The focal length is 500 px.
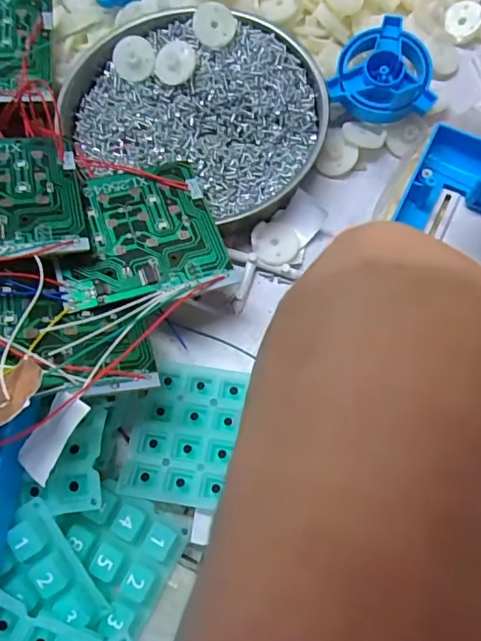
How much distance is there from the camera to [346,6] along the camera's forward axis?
0.916 ft

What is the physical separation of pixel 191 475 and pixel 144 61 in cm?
21.7

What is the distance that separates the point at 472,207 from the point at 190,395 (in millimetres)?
149

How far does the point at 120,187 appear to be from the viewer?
9.21 inches

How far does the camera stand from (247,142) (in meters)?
0.271

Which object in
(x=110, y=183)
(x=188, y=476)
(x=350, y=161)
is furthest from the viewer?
(x=350, y=161)

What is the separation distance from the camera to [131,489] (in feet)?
0.669

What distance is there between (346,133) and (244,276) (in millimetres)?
98

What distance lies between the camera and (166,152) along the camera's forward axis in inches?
10.59

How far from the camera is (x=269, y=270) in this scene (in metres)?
0.245

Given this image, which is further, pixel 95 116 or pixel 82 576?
pixel 95 116

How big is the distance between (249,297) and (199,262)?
0.038 metres

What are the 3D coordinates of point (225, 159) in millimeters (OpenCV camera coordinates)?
(-8, -86, 266)

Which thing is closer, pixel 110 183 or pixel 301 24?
pixel 110 183

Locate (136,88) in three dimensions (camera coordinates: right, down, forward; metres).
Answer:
(-0.057, -0.128, 0.275)

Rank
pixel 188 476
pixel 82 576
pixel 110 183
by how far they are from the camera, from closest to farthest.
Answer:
pixel 82 576
pixel 188 476
pixel 110 183

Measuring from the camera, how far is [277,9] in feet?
0.915

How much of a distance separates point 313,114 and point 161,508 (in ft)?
0.674

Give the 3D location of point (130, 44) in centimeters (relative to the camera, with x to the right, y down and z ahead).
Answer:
(-6.0, -15.0, 27.0)

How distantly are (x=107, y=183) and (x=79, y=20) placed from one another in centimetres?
14.6

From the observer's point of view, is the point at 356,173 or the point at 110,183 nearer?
the point at 110,183

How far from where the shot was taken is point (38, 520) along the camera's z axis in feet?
0.589

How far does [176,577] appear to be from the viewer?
194mm
